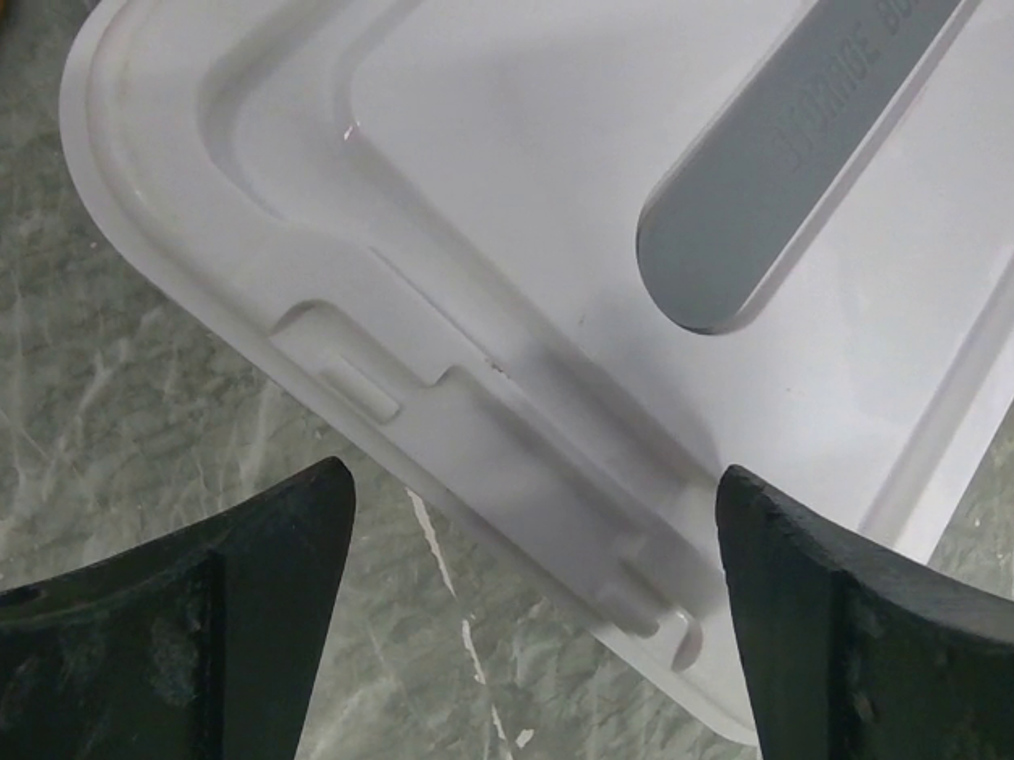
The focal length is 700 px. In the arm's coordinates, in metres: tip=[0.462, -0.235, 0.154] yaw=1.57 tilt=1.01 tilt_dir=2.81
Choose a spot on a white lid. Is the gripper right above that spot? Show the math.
White lid: at (374, 170)
Where the gripper would land: (532, 474)
Error right in the picture ≈ -0.035 m
Error up in the picture ≈ 0.059 m
Picture right, in the arm's axes = (cos(yaw), sin(yaw)) = (cos(1.57), sin(1.57)) = (0.001, 1.000)
Picture up, in the arm's axes = (-sin(yaw), cos(yaw)) = (-1.000, 0.001)
Move = error right × picture right + error up × picture up = -0.035 × (0.001, 1.000) + 0.059 × (-1.000, 0.001) = (-0.059, -0.035) m
Target = tip + move = (0.462, -0.235) + (-0.059, -0.035) = (0.403, -0.270) m
Distance to move = √((-0.059)² + (-0.035)²) = 0.069 m
Lined up (within 0.02 m)? 0.069 ≥ 0.02, so no
